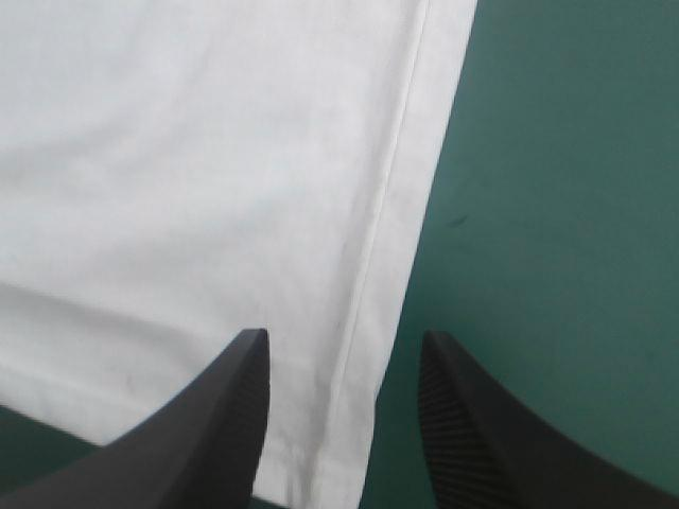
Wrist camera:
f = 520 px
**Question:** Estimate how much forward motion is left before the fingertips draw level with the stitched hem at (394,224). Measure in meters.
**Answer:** 0.094 m.

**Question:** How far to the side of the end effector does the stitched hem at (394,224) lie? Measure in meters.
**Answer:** 0.021 m to the right.

